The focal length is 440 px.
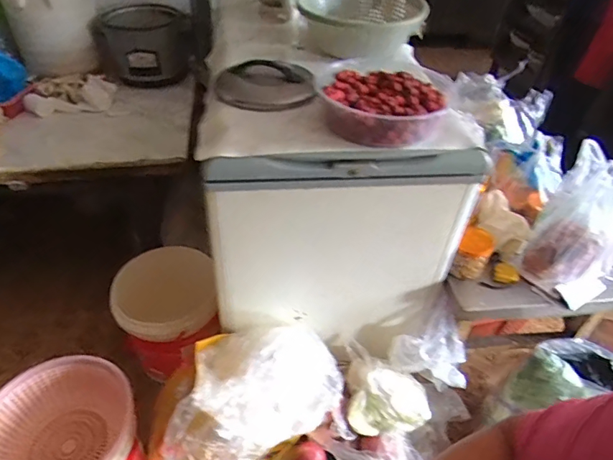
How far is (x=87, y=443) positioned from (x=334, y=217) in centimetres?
83.0

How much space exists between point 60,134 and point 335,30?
2.985 ft

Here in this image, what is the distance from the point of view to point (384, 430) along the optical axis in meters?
1.22

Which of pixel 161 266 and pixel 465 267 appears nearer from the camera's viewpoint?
pixel 465 267

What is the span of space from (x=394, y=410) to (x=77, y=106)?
138.5cm

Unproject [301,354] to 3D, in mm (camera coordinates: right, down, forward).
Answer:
(-13, 294, 1045)

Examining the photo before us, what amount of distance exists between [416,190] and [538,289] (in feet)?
1.82

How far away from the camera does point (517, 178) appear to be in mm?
1577

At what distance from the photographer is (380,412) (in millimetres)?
1201

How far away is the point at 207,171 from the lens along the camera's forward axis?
2.693 feet

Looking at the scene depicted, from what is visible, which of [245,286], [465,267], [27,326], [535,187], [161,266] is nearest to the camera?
[245,286]

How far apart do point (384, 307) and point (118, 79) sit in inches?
52.06

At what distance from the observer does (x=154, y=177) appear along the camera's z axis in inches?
55.66

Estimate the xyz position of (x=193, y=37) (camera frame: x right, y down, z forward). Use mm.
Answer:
(-434, -737, 1697)

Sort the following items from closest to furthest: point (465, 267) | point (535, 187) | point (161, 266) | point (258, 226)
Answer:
point (258, 226) < point (465, 267) < point (161, 266) < point (535, 187)

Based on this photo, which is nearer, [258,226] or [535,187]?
[258,226]

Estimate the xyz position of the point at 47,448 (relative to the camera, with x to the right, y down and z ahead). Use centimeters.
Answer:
(-63.4, 53.2, 108.0)

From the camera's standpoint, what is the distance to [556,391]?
4.128 ft

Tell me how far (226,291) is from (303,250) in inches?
8.47

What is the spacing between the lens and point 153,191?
146.7cm

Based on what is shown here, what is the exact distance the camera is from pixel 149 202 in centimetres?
151.0

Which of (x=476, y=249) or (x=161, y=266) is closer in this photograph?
(x=476, y=249)

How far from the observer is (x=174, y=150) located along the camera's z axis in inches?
55.76
